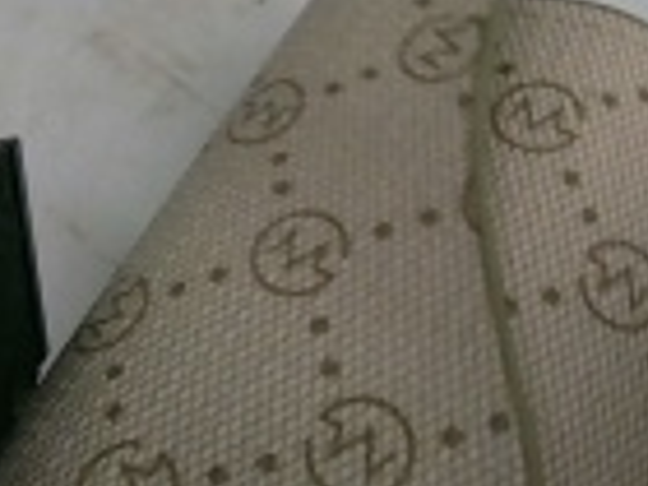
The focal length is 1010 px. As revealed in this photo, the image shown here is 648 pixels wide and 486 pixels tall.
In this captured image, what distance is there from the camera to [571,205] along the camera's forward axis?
8.9 cm

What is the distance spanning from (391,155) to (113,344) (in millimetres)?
28

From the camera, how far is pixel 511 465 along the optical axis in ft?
0.238

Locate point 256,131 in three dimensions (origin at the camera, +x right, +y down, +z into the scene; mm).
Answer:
(-6, -10, 92)

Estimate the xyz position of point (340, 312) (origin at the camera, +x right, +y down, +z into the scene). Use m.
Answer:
(0.001, 0.005, 0.079)

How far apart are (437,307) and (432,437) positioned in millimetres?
10

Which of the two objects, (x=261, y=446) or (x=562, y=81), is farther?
(x=562, y=81)

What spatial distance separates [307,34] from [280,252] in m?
0.027

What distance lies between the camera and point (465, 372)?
0.076 metres

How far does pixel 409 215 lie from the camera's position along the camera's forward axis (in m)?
0.082

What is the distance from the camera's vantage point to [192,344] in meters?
0.080

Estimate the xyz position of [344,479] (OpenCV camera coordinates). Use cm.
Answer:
(0.2, 1.7, 7.3)

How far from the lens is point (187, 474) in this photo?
75 millimetres

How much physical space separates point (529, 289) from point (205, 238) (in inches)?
1.09

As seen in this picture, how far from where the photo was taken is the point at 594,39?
0.323ft

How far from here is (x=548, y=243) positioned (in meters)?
0.087

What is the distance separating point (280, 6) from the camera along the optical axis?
5.21 inches
